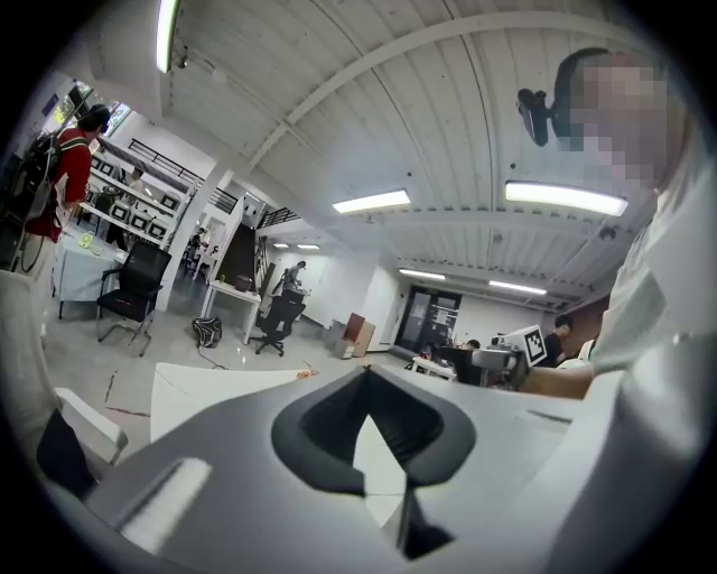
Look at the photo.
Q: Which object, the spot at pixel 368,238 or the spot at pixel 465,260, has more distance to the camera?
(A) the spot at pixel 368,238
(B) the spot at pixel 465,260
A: A
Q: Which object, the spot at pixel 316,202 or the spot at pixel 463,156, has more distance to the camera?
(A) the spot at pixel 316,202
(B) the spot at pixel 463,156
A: A
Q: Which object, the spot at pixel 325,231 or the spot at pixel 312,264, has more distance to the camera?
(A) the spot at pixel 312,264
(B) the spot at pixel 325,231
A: A
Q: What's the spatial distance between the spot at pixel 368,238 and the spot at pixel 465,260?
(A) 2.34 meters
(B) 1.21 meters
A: A
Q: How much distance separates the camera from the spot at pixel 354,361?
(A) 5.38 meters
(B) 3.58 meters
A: B
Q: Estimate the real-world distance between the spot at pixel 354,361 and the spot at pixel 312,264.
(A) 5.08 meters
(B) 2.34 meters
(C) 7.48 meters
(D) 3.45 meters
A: D
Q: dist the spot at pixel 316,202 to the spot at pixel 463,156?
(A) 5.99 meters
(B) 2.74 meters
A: B
